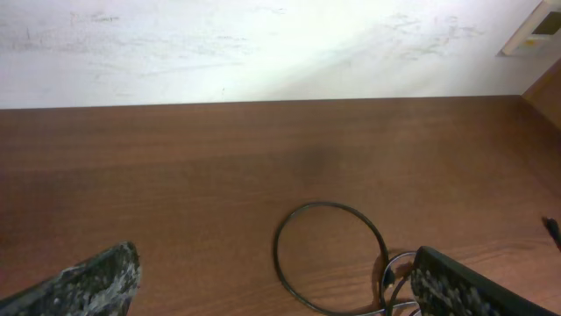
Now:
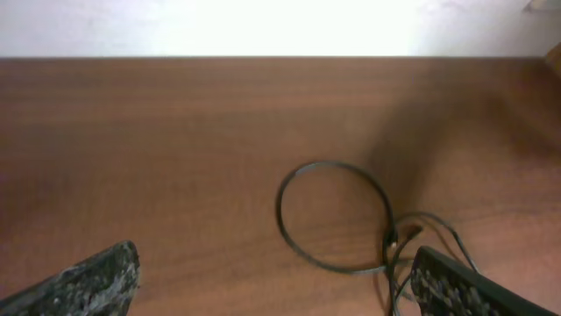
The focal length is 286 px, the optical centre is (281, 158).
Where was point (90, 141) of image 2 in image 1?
[91, 188]
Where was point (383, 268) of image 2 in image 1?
[381, 311]
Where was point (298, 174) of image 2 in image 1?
[294, 215]
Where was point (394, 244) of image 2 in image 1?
[390, 285]
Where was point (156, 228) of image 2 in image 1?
[153, 275]
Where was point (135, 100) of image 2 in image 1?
[136, 146]
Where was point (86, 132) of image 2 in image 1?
[88, 179]
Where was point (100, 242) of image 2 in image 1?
hidden
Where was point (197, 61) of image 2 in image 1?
[196, 107]
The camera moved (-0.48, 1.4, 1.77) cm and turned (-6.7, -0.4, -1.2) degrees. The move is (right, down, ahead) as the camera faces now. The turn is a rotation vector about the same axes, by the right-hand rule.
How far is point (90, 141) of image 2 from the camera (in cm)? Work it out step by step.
In image 1: (91, 188)
Lens distortion: small
With the camera's turn undone = (91, 188) rotated by (6.7, 0.4, 1.2) degrees = (94, 150)
Parallax in y = 150 - 141 = 9 px, too small to triangulate
Depth ≈ 42.3 cm
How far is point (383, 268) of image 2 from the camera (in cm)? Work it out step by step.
In image 1: (381, 311)
Lens distortion: small
With the camera's turn undone = (381, 311) rotated by (6.7, 0.4, 1.2) degrees = (375, 273)
Parallax in x = 375 - 383 = -8 px, too small to triangulate
Depth ≈ 39.4 cm
